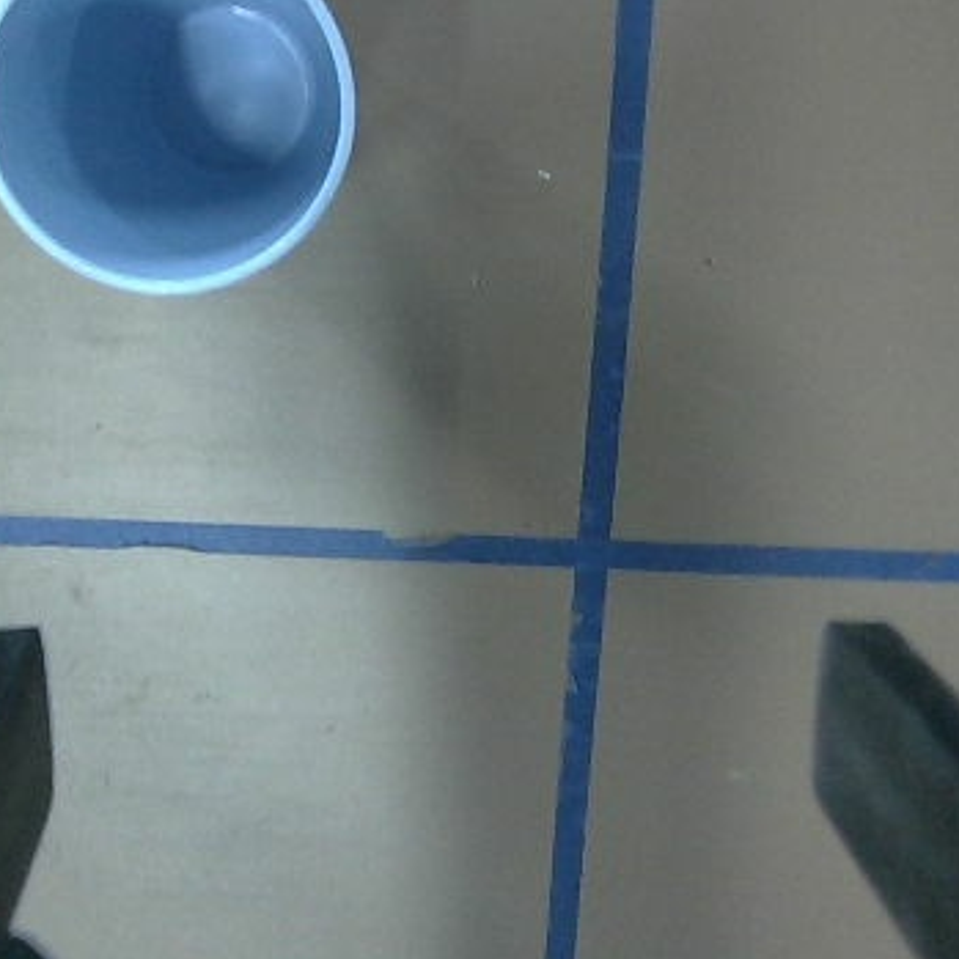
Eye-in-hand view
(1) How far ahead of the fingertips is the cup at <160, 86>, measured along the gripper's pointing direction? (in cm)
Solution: 21.9 centimetres
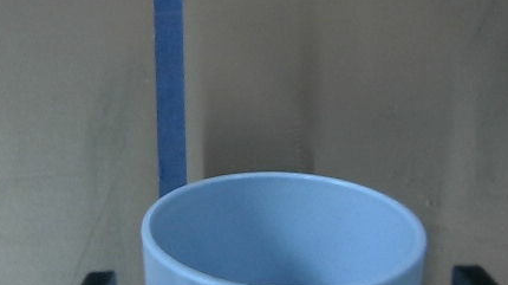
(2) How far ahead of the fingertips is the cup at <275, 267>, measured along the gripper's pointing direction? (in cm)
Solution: 1.9 centimetres
